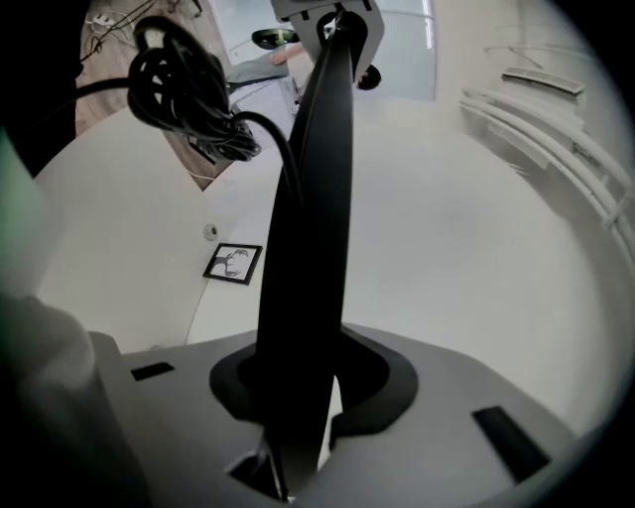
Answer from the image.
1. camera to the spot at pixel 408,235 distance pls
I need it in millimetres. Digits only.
434
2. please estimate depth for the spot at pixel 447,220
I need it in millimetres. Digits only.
436
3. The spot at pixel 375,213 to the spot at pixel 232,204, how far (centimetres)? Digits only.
75.5
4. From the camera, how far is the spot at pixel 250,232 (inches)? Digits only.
22.9
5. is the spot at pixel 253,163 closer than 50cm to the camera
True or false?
false
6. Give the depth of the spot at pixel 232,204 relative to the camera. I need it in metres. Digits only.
0.771
